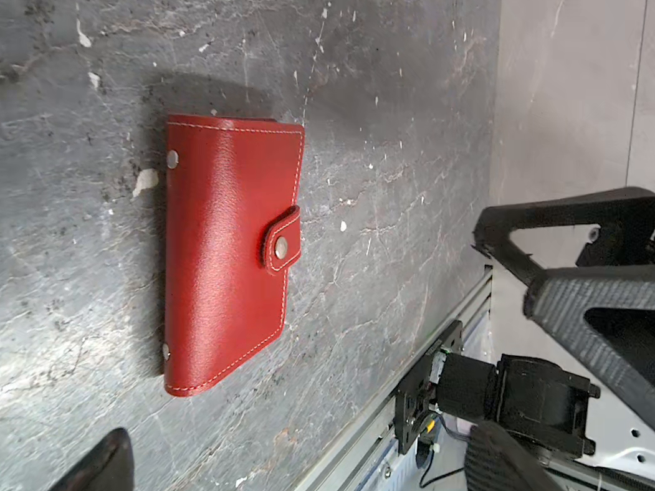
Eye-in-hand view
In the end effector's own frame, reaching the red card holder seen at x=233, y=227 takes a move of 1.1 in to the left, 0.2 in up and 3.6 in forward.
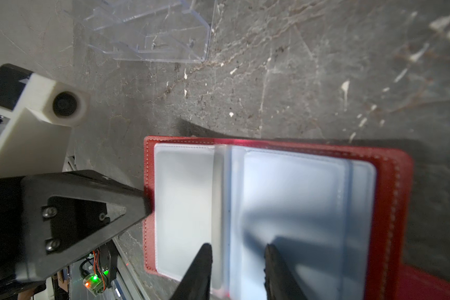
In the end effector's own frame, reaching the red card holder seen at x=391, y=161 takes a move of 2.3 in to the right, 2.2 in up and 0.2 in back.
